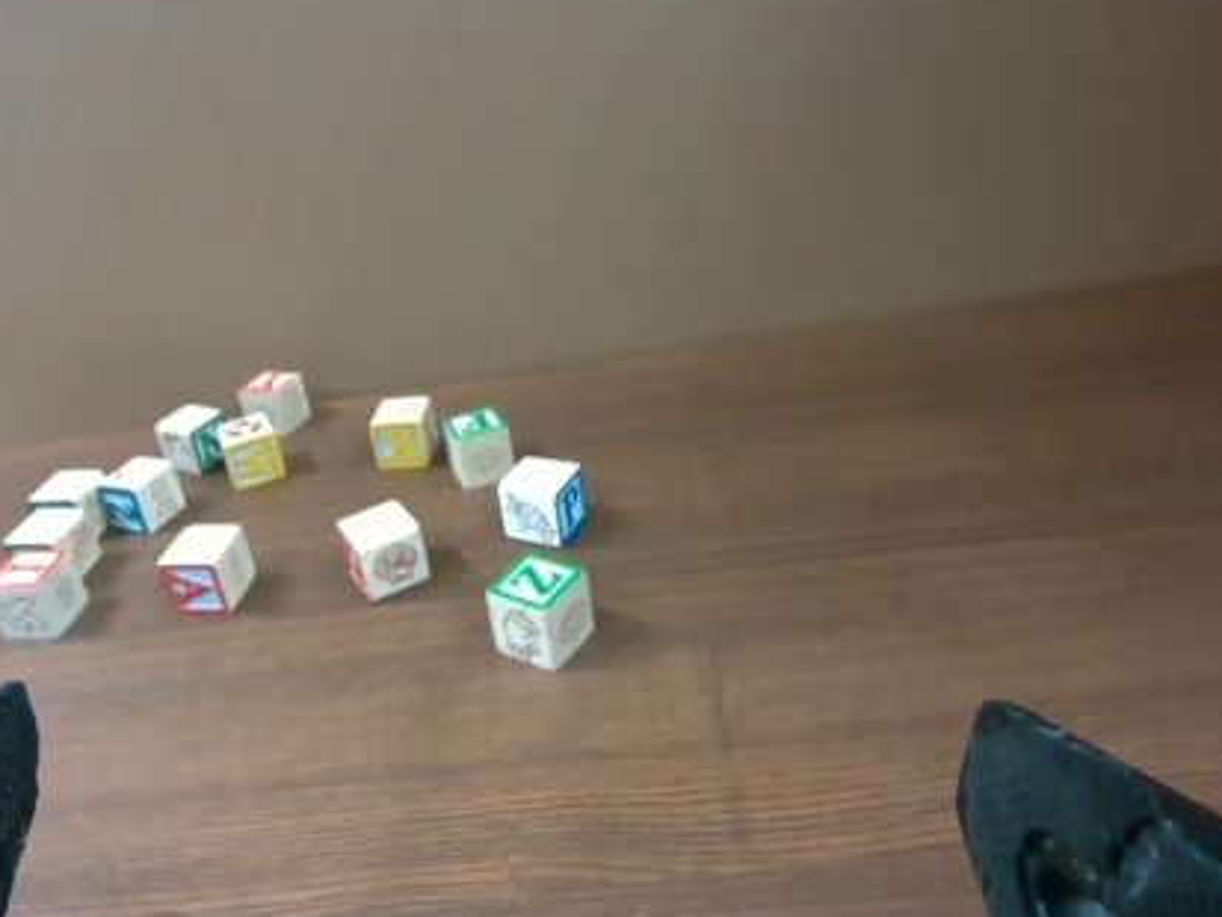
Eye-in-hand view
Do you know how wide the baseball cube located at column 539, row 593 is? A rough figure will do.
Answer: Something like 0.05 m.
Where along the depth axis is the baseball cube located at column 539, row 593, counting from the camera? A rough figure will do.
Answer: I'd estimate 0.37 m.
